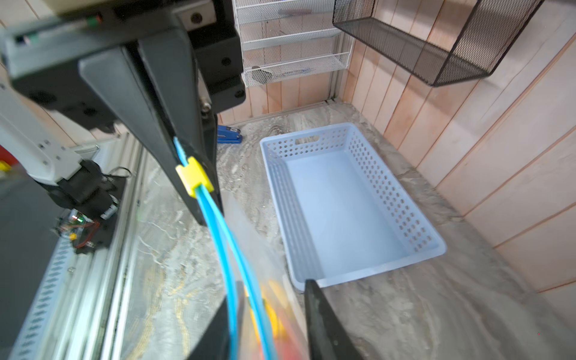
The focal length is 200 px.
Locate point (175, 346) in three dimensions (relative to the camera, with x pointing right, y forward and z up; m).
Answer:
(-0.165, 0.330, -0.259)

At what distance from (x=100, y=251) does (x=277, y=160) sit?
452mm

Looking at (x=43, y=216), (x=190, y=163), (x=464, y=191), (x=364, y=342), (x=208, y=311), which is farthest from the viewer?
(x=43, y=216)

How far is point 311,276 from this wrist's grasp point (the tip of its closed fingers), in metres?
0.324

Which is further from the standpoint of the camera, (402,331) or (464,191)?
(464,191)

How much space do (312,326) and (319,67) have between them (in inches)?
27.22

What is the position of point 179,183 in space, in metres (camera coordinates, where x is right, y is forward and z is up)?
(-0.044, 0.092, -0.003)

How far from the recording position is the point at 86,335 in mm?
347

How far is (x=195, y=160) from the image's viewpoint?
0.283 feet

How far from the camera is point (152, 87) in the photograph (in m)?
0.092

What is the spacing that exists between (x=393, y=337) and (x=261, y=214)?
313 millimetres

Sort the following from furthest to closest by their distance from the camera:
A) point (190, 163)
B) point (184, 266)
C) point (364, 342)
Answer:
point (184, 266) > point (364, 342) > point (190, 163)

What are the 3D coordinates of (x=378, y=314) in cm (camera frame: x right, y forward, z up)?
(17.3, 34.2, -21.8)

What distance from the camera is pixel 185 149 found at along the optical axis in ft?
0.287

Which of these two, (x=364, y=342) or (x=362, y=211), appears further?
(x=362, y=211)

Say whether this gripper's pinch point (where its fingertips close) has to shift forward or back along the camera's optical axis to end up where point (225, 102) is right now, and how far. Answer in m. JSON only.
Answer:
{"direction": "forward", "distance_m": 0.039}

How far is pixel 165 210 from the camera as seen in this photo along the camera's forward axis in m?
0.500

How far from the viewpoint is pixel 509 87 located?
342 mm

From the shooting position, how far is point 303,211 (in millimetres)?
476

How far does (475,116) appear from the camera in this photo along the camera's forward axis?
397 mm

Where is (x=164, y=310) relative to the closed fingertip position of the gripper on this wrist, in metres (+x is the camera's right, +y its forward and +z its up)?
(-0.203, 0.269, -0.173)

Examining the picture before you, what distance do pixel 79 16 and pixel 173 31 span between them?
1.58 inches

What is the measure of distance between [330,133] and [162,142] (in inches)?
19.76

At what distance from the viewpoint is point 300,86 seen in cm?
74.1

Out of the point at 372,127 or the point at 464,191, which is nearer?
the point at 464,191

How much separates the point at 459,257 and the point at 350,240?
0.207 m

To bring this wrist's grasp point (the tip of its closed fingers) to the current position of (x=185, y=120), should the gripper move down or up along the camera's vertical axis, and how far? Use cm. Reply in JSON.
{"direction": "up", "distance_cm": 7.4}
